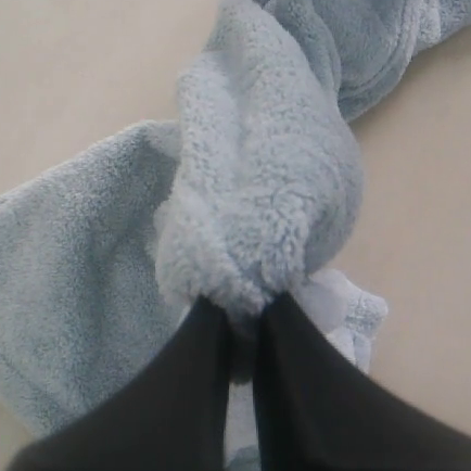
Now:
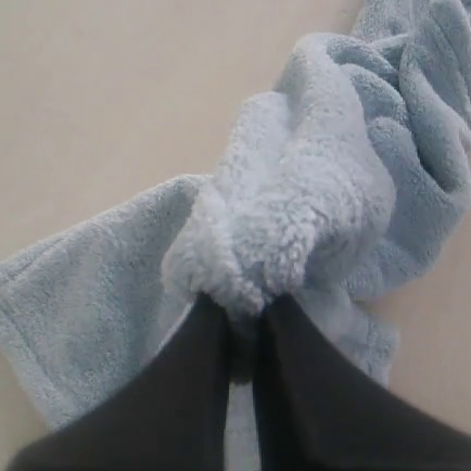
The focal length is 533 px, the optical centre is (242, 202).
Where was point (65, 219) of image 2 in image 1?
[13, 180]
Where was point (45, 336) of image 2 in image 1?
out of view
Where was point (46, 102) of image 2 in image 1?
out of view
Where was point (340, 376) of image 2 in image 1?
on the gripper
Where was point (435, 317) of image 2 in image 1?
[418, 286]
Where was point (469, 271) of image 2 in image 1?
[454, 238]
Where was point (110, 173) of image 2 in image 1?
[64, 127]
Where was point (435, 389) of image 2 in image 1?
[417, 361]
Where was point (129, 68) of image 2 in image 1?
[84, 6]
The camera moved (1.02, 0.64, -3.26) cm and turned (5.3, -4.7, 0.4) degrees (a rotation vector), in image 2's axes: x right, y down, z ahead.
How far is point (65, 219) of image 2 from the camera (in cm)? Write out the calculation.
Same point in image 1: (13, 180)
Lens distortion: small
With the camera's turn undone = (13, 180) rotated by (-5.3, 4.7, -0.4) degrees = (63, 231)
Disparity in y = 231 - 219 = 12 px
Pixels from centre = 231 - 202 = 29 px
Depth = (focal length * move down - pixels from centre * move ahead) / disparity = (533 * 0.64 - 29 * (-3.26)) / 12 = (341.12 - (-94.54)) / 12 = 435.66 / 12 = 36.3 cm
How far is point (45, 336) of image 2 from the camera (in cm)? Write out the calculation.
Same point in image 1: out of view, so can't triangulate
Depth by eye: about 32.3 cm
